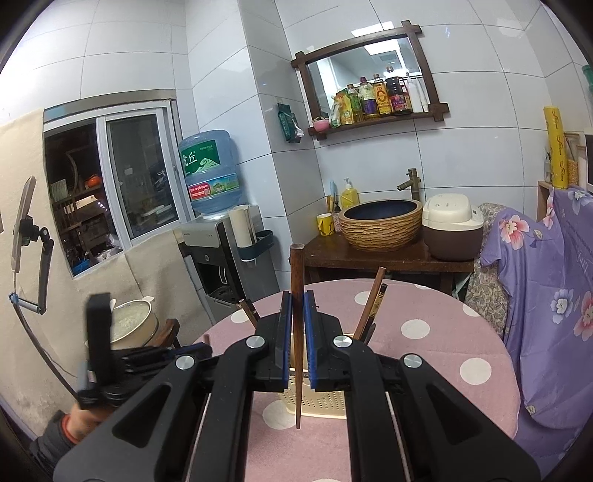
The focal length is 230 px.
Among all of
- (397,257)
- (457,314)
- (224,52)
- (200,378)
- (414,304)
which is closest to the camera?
(200,378)

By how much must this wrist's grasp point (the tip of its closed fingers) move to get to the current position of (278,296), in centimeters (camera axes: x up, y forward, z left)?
(-15.4, 61.0, 6.3)

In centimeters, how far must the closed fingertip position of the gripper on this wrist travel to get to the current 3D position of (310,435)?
32.1

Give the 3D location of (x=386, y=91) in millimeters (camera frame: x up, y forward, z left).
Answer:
(706, 856, -426)

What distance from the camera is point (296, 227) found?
3.685 feet

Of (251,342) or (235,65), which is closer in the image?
(251,342)

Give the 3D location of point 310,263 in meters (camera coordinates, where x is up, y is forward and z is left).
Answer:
(-0.106, 1.001, -0.060)

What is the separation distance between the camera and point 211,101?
1.035m

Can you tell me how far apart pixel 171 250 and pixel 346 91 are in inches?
48.06

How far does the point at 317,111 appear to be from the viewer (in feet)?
3.779

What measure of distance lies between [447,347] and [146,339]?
84.8 cm

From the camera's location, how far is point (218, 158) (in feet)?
3.076

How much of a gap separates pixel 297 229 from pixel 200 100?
0.967 m

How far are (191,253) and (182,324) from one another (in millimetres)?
402

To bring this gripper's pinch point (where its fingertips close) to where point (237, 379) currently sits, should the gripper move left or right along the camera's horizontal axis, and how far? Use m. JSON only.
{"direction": "left", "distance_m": 0.019}

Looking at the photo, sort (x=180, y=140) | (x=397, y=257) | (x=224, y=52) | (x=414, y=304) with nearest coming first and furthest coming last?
(x=414, y=304) < (x=397, y=257) < (x=224, y=52) < (x=180, y=140)

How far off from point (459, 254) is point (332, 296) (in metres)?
0.457

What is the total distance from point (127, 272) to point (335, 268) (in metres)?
0.985

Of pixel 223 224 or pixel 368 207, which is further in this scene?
pixel 368 207

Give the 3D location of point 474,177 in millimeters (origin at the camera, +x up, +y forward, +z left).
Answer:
(307, 852, -883)

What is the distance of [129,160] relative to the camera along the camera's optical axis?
885 millimetres

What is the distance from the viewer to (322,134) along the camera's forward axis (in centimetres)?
117.0

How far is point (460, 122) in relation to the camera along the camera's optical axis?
2.581 feet

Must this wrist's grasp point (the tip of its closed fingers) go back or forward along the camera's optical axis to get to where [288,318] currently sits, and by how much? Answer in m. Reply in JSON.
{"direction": "back", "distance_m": 0.035}

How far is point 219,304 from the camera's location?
1142 mm

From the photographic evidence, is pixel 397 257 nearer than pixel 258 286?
Yes

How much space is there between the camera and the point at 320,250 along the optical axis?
3.462 ft
